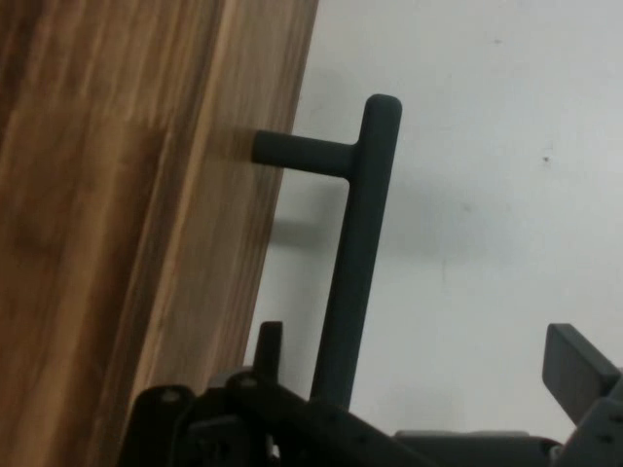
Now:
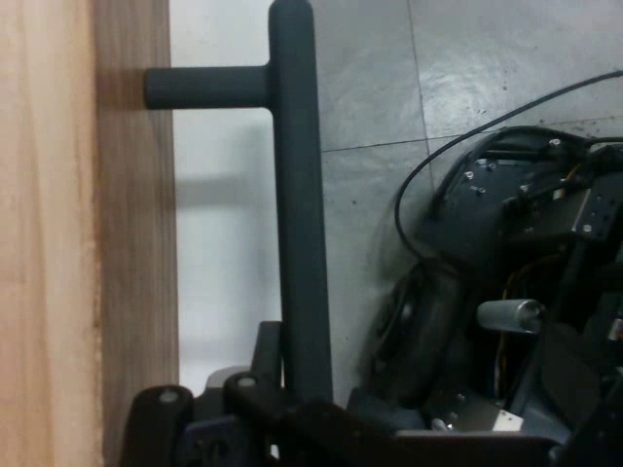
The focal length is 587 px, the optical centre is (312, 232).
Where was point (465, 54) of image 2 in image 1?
out of view
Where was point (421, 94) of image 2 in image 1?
out of view
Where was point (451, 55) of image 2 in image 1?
out of view
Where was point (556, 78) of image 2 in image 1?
out of view
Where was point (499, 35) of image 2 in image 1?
out of view
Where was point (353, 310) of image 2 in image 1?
out of view
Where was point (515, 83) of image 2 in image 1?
out of view
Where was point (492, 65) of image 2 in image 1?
out of view
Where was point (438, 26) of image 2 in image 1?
out of view
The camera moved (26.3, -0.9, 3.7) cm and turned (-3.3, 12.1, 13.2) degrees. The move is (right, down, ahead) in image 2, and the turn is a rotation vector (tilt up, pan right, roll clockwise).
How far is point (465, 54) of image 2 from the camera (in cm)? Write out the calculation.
Same point in image 1: out of view, so can't triangulate
Depth: about 65.9 cm
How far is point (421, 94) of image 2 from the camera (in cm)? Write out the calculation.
Same point in image 1: out of view, so can't triangulate
Depth: about 65.3 cm
